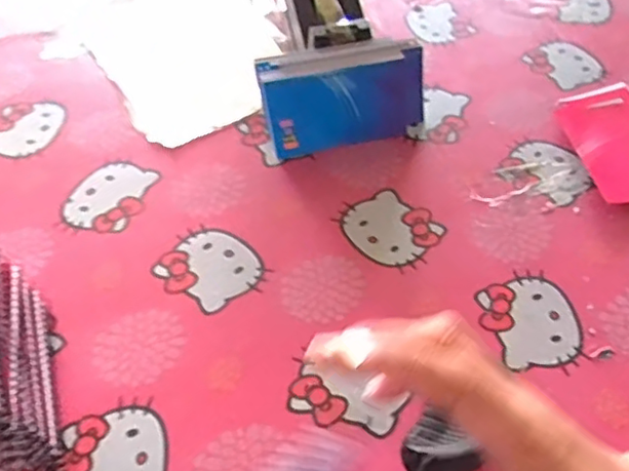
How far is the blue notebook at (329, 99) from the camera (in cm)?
59.4
